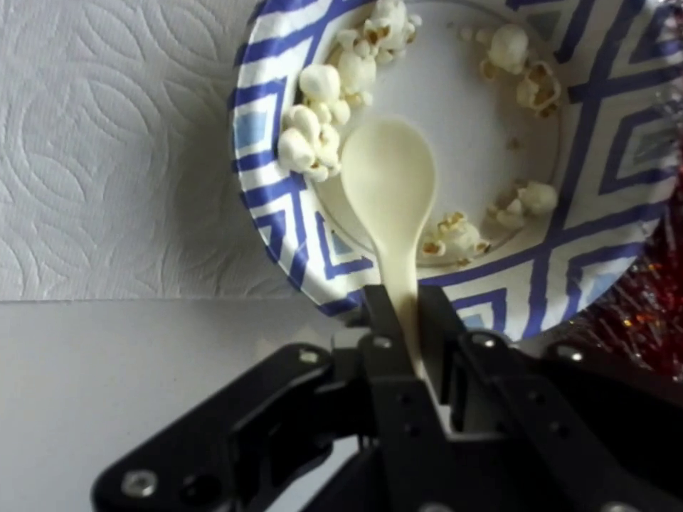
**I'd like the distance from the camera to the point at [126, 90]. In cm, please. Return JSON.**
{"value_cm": 18.8}

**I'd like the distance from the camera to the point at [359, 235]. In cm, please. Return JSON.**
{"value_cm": 20.1}

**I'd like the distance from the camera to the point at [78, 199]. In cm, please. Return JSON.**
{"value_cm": 19.4}

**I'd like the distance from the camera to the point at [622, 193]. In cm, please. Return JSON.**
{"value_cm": 19.1}

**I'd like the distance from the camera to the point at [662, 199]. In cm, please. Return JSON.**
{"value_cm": 18.5}

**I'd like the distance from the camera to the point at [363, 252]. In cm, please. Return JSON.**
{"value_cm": 20.3}

